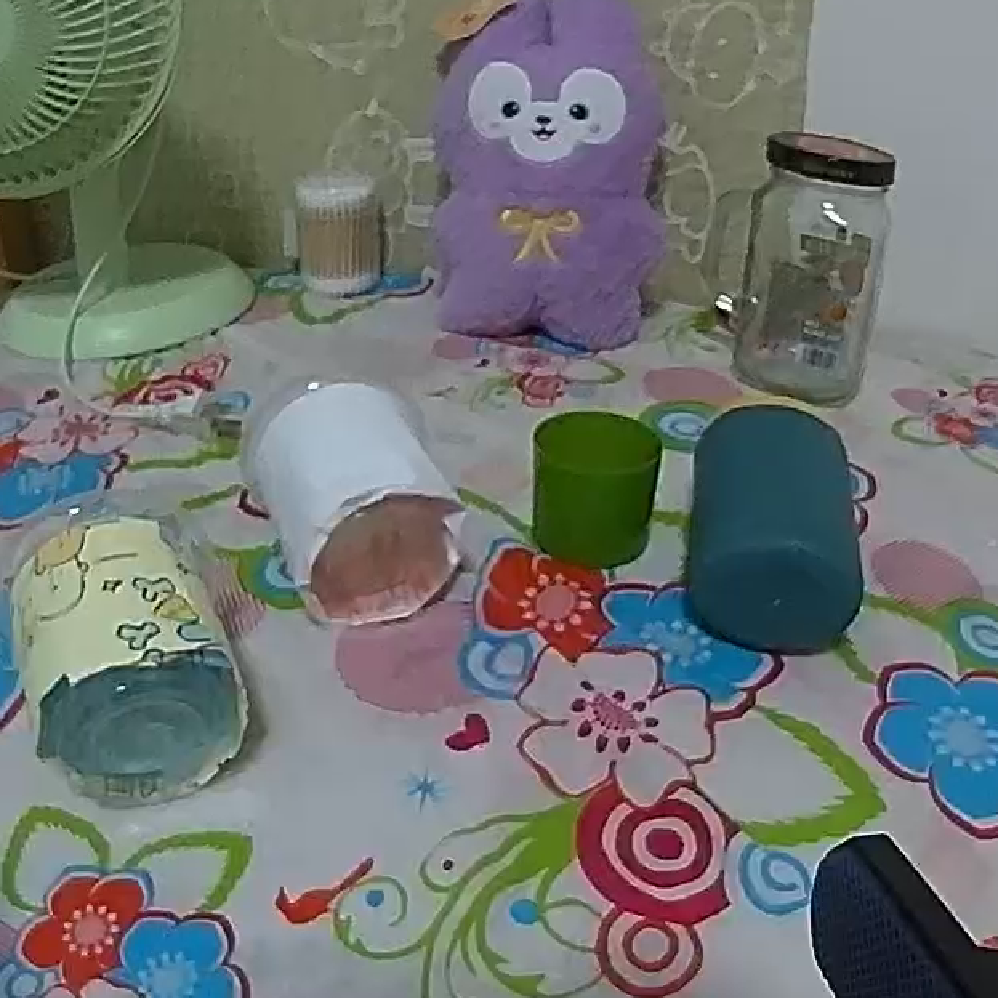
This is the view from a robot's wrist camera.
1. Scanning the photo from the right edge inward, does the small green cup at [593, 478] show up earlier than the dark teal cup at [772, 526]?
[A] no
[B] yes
A
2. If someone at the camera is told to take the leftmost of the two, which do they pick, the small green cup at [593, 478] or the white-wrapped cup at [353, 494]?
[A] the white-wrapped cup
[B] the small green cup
A
